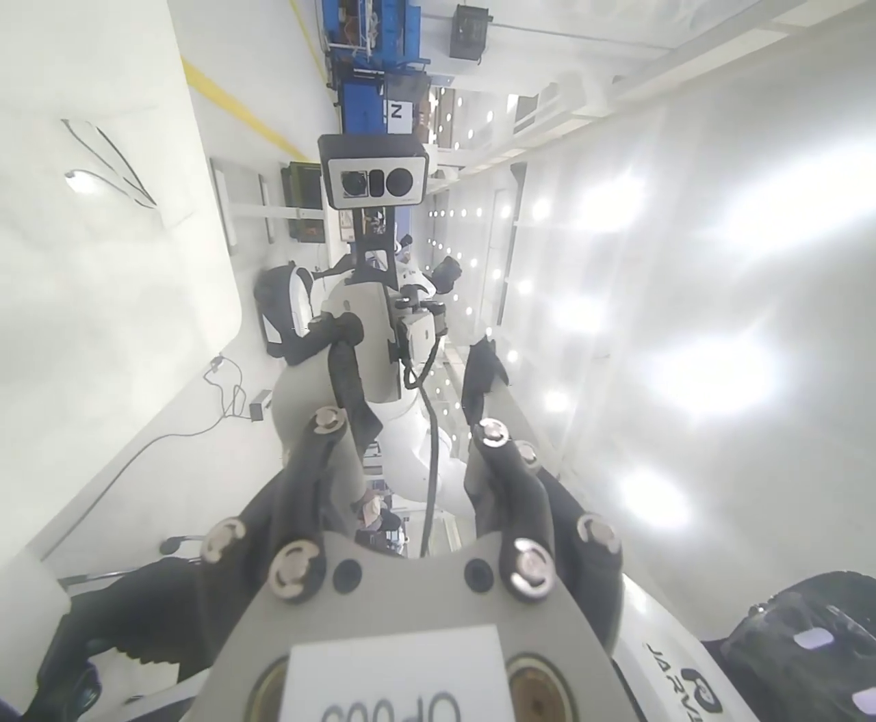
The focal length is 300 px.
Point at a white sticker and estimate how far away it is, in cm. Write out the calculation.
Position in the image: (391, 673)
Endpoints: (285, 673), (506, 673)
Size in the image = 506 − 285 = 221 px
Physical size ≈ 3.4 cm
Distance from the camera = focal length × physical size ÷ size in the image = 300 × 3.4 ÷ 221 = 4.6 cm
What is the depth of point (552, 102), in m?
5.06
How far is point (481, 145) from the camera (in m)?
6.64
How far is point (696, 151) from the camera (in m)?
3.89
